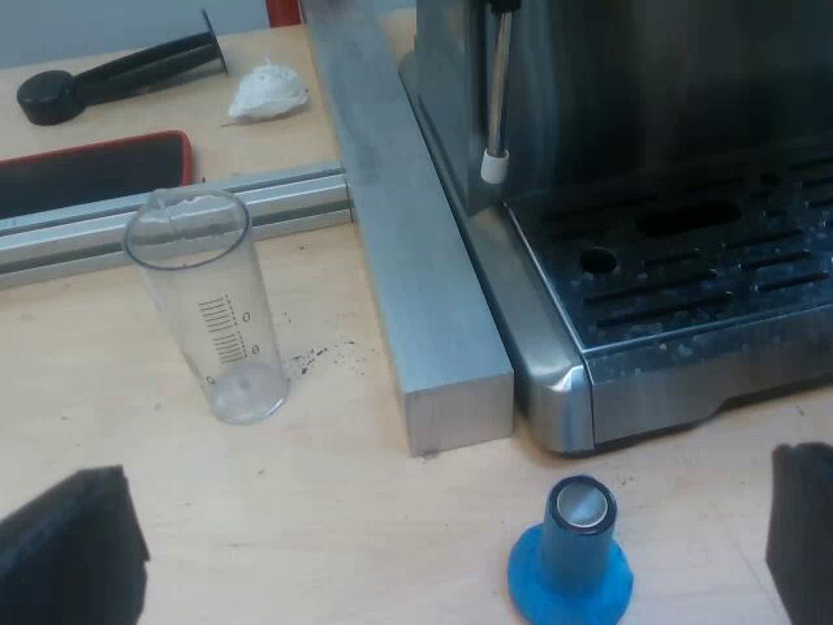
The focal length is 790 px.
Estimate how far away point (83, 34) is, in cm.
69.8
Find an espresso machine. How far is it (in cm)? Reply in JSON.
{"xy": [631, 150], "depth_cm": 41.8}
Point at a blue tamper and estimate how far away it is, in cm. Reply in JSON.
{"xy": [570, 578], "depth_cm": 30.0}
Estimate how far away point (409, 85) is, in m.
0.513
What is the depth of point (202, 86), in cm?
61.7
